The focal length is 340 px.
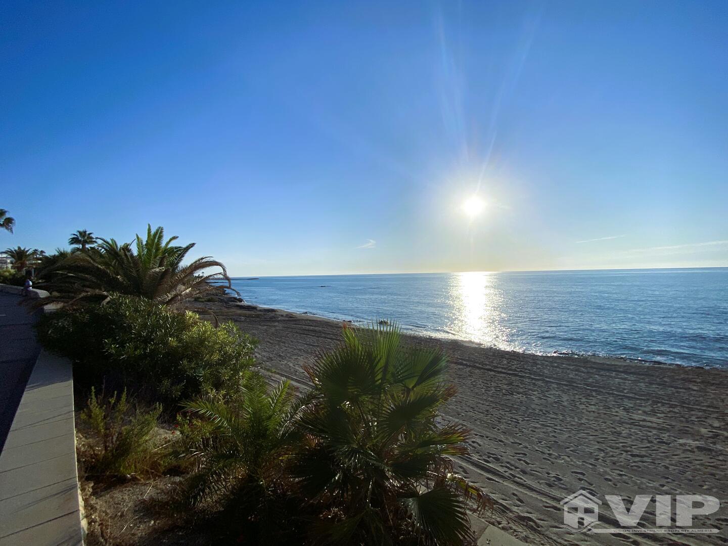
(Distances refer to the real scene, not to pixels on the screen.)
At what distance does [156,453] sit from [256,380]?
116 centimetres

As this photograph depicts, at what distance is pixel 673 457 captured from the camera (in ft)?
20.0

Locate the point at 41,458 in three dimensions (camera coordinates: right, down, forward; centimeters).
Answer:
(-267, 153, 281)

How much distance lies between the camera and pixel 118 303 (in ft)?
20.7

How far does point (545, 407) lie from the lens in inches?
342

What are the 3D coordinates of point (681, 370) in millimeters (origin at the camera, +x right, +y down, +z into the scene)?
(12101, 3712, 12961)

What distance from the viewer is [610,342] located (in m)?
19.3

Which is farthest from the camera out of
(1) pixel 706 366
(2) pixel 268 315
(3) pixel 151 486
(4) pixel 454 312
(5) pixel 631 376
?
(4) pixel 454 312

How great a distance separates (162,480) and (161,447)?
1.38 feet

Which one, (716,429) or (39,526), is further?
(716,429)

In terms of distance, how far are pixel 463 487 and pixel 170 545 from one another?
227 centimetres

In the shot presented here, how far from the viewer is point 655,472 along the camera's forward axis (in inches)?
219

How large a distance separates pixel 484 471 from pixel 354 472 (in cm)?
381

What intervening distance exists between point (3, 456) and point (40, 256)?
651 inches

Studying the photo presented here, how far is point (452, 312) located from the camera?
39.4 meters

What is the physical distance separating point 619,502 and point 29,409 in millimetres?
7516

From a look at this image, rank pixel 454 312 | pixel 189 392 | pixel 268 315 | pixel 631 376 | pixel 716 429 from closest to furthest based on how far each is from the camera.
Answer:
pixel 189 392 → pixel 716 429 → pixel 631 376 → pixel 268 315 → pixel 454 312

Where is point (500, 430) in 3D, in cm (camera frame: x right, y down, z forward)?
(285, 331, 712)

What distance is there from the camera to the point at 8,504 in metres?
2.29

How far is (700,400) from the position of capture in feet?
31.0

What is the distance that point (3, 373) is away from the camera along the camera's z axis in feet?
19.4

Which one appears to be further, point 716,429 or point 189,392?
point 716,429

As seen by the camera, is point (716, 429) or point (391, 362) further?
point (716, 429)
